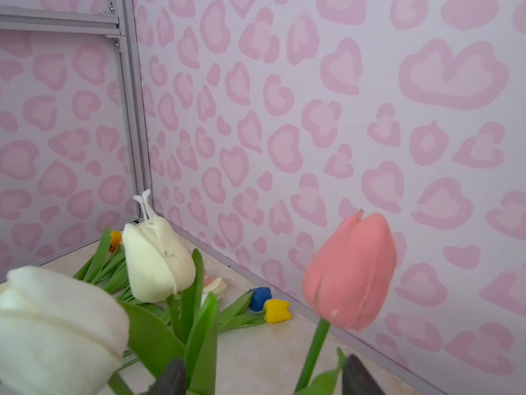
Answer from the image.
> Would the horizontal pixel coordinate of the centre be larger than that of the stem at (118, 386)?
Yes.
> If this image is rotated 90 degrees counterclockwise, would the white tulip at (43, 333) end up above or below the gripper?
Below.
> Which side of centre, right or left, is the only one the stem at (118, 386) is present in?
Left.
